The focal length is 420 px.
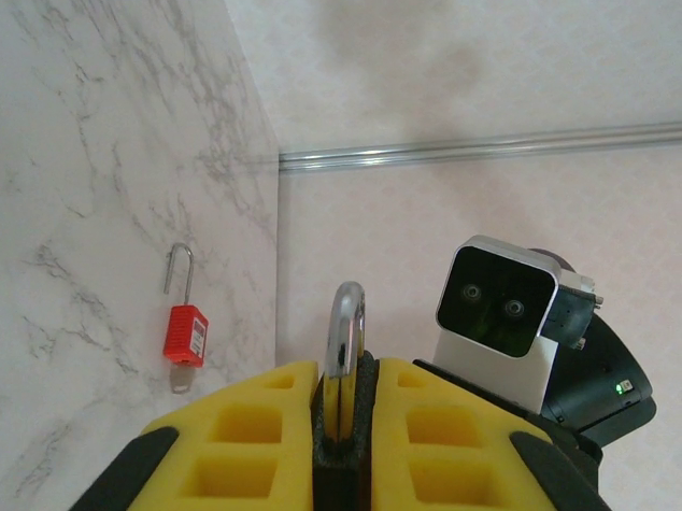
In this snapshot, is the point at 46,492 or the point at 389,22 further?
the point at 389,22

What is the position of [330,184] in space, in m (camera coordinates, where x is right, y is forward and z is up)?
(-0.022, 0.918, 0.154)

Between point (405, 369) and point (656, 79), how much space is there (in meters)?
0.90

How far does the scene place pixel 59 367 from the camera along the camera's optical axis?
9.11 inches

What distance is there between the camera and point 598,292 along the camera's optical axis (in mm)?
797

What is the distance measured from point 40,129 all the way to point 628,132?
1.01 m

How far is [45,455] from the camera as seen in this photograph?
0.22m

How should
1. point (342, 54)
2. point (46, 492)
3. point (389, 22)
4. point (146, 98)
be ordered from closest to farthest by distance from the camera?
point (46, 492) < point (146, 98) < point (389, 22) < point (342, 54)

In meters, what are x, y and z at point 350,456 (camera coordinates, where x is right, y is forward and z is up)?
(0.001, 0.068, -0.033)

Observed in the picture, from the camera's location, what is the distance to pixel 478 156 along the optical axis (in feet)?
2.95

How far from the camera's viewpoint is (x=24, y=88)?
21.9cm

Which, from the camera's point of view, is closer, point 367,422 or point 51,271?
point 367,422

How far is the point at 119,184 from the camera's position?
301 mm

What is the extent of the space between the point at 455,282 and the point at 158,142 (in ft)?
0.97

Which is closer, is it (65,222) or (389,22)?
(65,222)

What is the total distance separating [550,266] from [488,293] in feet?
0.09

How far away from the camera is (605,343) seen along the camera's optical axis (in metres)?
0.23

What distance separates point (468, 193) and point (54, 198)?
784 mm

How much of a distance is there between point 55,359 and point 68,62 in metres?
0.18

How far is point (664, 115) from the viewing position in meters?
0.84

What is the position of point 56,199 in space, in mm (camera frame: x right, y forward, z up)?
(-162, 237, 32)

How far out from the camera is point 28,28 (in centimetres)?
22.4

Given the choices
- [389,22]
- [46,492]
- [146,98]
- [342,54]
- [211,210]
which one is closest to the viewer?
[46,492]
